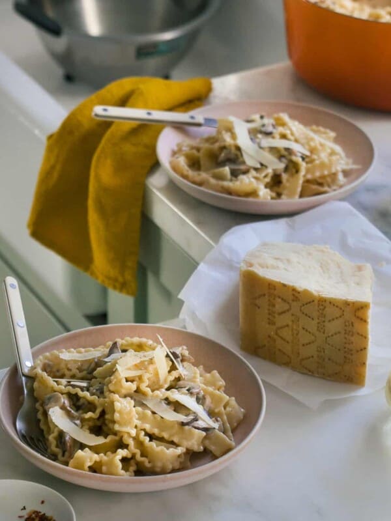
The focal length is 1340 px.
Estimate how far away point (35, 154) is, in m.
1.89
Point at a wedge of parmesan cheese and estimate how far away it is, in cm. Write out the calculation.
Position in the image: (306, 309)
Edges: (247, 253), (365, 366)
Span in the image = sqrt((365 - 247)^2 + (366 - 253)^2) = 163 px
True span: about 14.3 cm
Distance from the camera = focal length * true span / span in the image = 1340 * 14.3 / 163 = 117.6 cm
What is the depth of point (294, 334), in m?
1.18
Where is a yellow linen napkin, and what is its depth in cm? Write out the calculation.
Position in the image: (103, 179)
Edges: (70, 261), (144, 77)
Span in the image = sqrt((144 - 70)^2 + (261 - 77)^2) = 198 px
True span: about 23.0 cm
Distance from the camera = focal length * true span / span in the image = 1340 * 23.0 / 198 = 155.7 cm
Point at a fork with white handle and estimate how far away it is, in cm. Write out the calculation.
Position in the image: (151, 116)
Edges: (92, 111), (217, 122)
Span in the image = sqrt((217 - 92)^2 + (122 - 111)^2) = 125 px
True span: about 13.7 cm
Distance from the camera = focal length * true span / span in the image = 1340 * 13.7 / 125 = 146.9 cm
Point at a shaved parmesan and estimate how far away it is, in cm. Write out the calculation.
Position in the image: (73, 428)
Edges: (49, 411), (98, 444)
Span in the image = sqrt((98 - 49)^2 + (444 - 411)^2) = 59 px
True span: about 4.6 cm
Distance from the camera = focal length * true span / span in the image = 1340 * 4.6 / 59 = 104.5 cm
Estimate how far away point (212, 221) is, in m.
1.38
